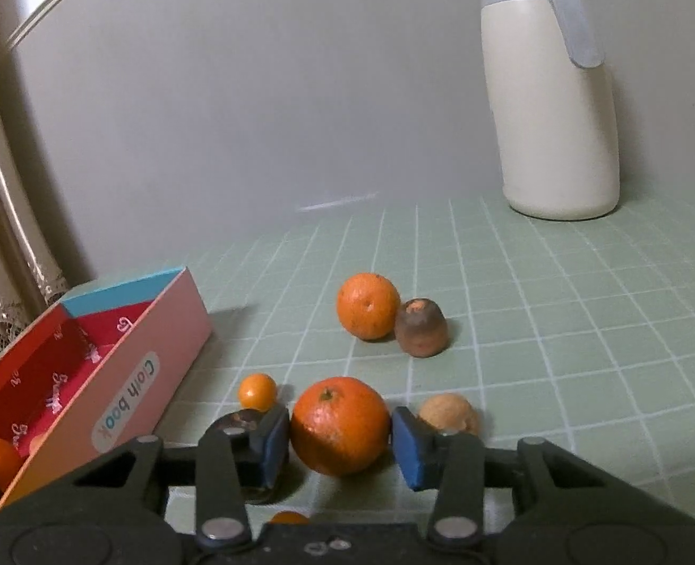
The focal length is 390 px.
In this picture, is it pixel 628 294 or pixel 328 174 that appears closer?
pixel 628 294

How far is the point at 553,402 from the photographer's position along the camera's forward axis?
0.531ft

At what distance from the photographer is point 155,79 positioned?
0.474 m

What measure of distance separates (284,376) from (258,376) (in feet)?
0.092

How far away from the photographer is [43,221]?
60.9cm

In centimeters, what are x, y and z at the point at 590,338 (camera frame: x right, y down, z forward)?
(13.7, 2.8, 19.2)

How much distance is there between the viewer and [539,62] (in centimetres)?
27.1

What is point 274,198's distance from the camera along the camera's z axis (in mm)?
527

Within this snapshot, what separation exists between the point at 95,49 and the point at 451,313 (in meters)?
0.654

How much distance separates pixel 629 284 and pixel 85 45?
774 mm

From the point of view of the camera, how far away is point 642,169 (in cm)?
39.1

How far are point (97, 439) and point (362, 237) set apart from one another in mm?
319

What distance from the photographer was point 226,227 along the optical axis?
56.1 centimetres

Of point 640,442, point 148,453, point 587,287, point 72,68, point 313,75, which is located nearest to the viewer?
point 148,453

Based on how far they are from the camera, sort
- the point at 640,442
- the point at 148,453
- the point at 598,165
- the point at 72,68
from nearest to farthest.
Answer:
the point at 148,453 → the point at 640,442 → the point at 598,165 → the point at 72,68

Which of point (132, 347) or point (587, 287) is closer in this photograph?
point (132, 347)

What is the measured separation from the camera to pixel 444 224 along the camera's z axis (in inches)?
15.46

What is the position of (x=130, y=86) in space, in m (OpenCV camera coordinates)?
(-0.324, -0.308, 0.484)

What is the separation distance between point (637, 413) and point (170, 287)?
28.7cm

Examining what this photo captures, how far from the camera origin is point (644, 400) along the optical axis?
0.465 feet

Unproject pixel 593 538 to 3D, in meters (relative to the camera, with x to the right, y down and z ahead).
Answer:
(0.040, 0.039, 0.044)

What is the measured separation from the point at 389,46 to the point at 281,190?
9.32 inches
